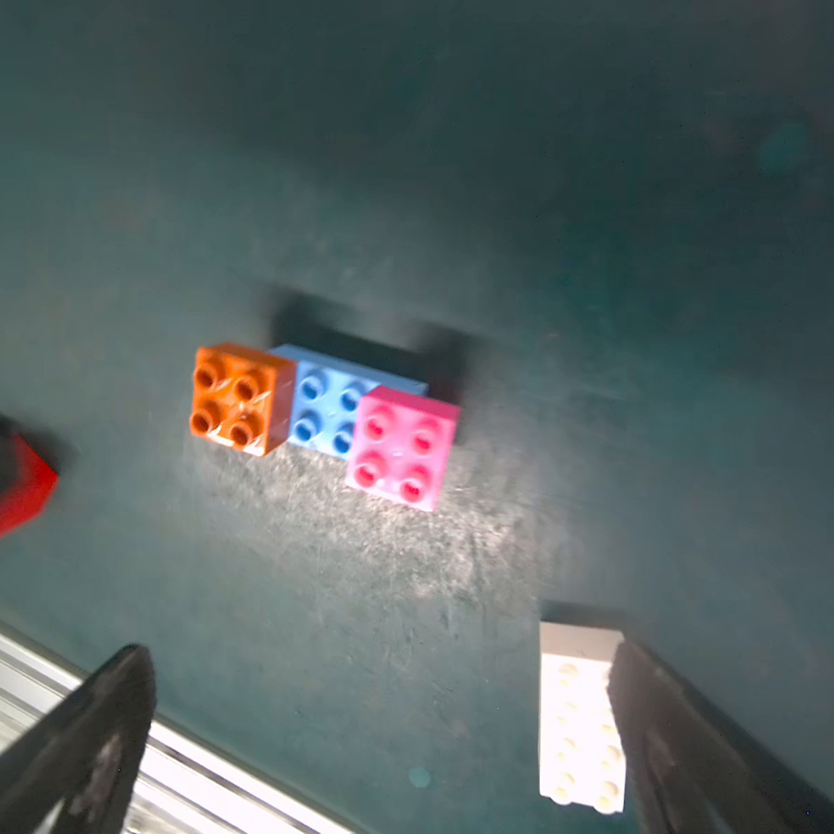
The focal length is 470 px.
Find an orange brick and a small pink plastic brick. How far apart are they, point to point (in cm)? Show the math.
Orange brick: at (242, 377), depth ≈ 16.4 cm
Small pink plastic brick: at (404, 424), depth ≈ 15.7 cm
Gap across the image ≈ 5.8 cm
Depth gap = 16.4 - 15.7 = 0.7 cm
Total distance = √(gap across the image² + depth gap²) = √(5.8² + 0.7²) = 5.8 cm
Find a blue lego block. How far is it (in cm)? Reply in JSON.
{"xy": [334, 383], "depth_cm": 17.7}
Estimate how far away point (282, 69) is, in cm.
17.9
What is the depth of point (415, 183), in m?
0.175
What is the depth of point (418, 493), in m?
0.158
